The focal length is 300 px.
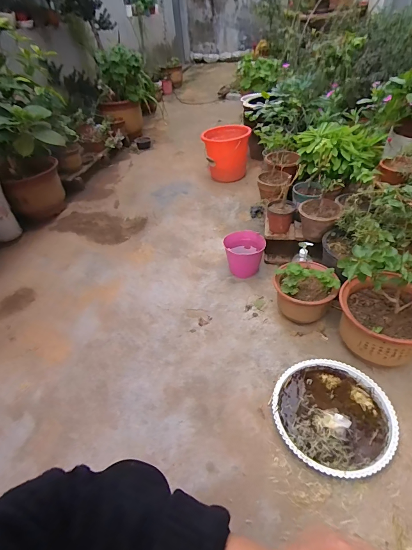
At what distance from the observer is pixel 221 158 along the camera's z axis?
2.02 m

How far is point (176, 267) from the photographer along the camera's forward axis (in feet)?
4.76

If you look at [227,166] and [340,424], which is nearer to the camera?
[340,424]

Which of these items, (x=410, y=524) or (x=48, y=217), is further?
(x=48, y=217)

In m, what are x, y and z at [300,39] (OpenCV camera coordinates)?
(0.680, -1.696, 2.184)

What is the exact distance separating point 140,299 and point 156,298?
71mm

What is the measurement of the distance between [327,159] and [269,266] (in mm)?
509

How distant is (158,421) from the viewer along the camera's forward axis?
0.92m

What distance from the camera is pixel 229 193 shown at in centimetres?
206.5

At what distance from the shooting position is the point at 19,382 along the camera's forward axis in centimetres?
104.0

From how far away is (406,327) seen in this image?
2.924ft

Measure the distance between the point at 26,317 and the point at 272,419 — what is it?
1104mm

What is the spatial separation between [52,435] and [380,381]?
1.05 m

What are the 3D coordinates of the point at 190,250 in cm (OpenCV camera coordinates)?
(-8.0, -12.5, 153.0)

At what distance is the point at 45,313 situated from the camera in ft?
4.37

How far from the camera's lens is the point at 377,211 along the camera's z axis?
3.635ft

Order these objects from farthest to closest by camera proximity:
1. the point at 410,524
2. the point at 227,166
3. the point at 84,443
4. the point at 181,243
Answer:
the point at 227,166, the point at 181,243, the point at 84,443, the point at 410,524

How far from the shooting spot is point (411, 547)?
2.204ft

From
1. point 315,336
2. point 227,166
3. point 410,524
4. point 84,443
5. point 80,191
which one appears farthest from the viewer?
point 80,191

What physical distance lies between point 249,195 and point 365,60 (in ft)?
2.91

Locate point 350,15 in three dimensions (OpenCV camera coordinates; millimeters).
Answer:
(973, -1746, 2039)

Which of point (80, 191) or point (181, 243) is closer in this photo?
point (181, 243)

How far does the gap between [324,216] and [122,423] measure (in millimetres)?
1041
